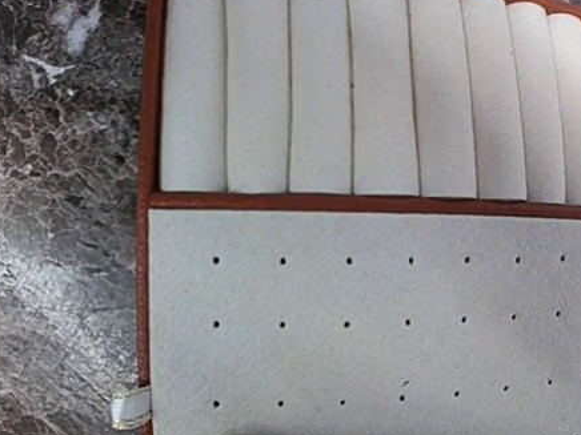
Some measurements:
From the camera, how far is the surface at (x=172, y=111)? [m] It's 0.099 m away.
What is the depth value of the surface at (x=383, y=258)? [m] Looks like 0.100 m.
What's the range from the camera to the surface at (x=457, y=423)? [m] The camera is 0.101 m from the surface at (x=457, y=423).
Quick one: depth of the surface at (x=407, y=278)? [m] I'd estimate 0.101 m.
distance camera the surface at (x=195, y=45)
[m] Depth: 0.100 m.
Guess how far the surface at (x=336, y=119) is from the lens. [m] Depth: 0.103 m.
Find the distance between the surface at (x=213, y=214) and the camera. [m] 0.097 m, roughly.
